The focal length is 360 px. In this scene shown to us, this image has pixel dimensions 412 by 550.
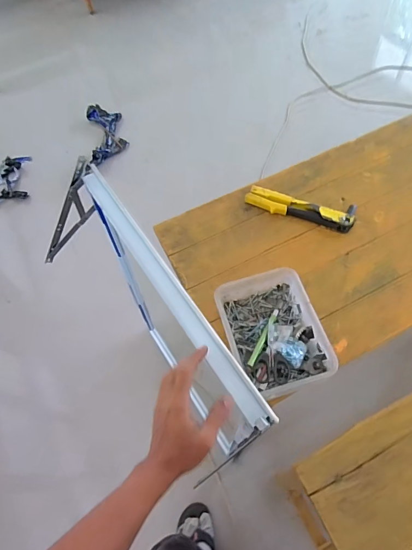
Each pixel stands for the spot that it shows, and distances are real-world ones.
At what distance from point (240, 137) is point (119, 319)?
1.38 metres

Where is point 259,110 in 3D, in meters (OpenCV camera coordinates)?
(0.323, -0.988, 2.129)

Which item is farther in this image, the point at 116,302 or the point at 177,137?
the point at 116,302

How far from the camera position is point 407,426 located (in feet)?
1.95

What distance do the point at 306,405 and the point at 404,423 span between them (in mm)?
841

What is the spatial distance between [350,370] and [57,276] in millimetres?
1589

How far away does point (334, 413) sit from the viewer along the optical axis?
140.5 centimetres

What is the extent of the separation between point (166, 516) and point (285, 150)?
1811 mm

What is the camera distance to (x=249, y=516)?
112.3cm

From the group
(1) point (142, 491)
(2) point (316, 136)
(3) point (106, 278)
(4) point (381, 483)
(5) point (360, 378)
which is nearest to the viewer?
(1) point (142, 491)

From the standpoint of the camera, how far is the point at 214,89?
233.0 cm

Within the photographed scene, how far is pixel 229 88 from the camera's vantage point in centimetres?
227.6

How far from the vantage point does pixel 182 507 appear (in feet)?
3.72

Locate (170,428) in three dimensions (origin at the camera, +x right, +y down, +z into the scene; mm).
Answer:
(-45, 192, 444)

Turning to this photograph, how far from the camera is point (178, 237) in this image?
2.731 feet

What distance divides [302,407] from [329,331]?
816mm

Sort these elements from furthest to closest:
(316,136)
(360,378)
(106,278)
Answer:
(106,278)
(316,136)
(360,378)

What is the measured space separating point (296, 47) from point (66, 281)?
217.1cm

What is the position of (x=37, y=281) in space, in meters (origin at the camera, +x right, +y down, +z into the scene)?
(-0.936, 0.035, 1.970)

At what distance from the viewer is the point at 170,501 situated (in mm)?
1138

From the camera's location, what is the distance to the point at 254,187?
0.86 m

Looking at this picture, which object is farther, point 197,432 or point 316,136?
point 316,136

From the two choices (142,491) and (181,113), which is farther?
(181,113)
